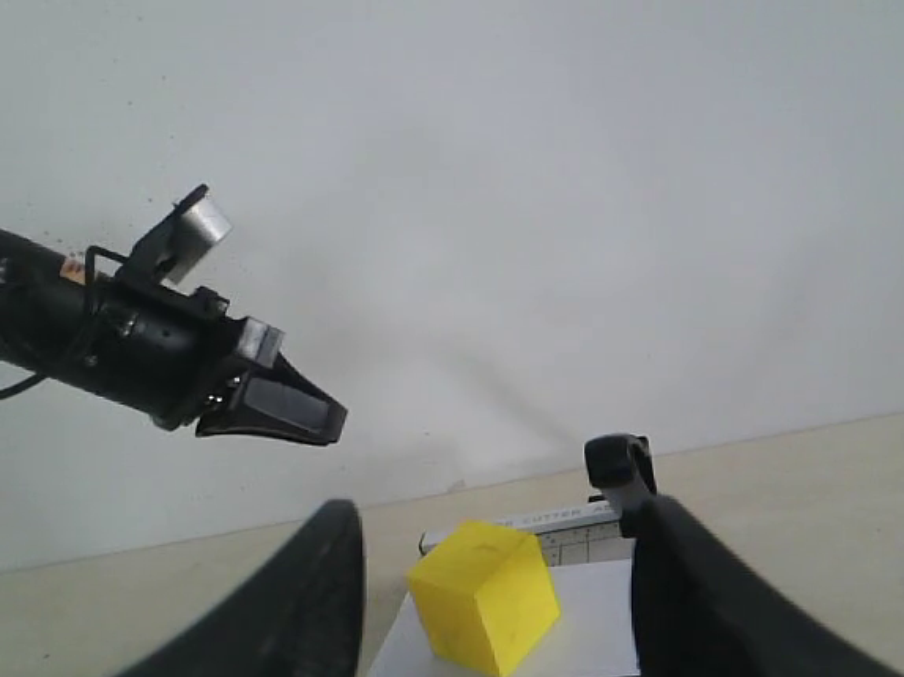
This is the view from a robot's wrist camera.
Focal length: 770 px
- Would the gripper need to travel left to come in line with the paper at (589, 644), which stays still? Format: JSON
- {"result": false}
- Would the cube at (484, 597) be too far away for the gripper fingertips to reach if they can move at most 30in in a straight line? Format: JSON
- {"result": false}
